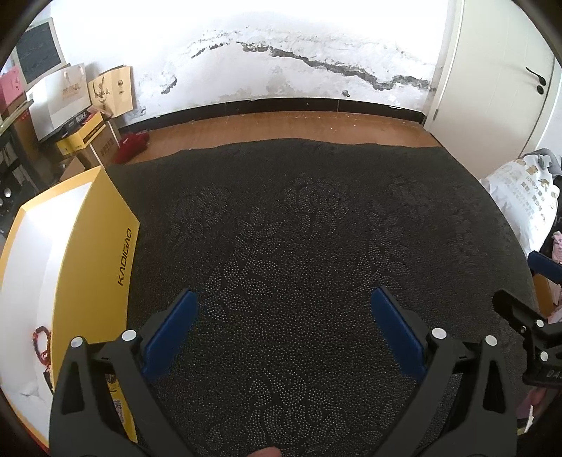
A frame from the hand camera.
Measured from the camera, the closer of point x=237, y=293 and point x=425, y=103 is point x=237, y=293.
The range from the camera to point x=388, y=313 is 86 mm.
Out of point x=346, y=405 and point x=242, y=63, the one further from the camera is point x=242, y=63.
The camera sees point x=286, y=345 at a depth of 179 mm.
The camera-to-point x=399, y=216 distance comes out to 267 mm.
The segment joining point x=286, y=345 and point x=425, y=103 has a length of 1996 mm.
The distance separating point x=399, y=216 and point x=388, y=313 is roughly 221 mm.
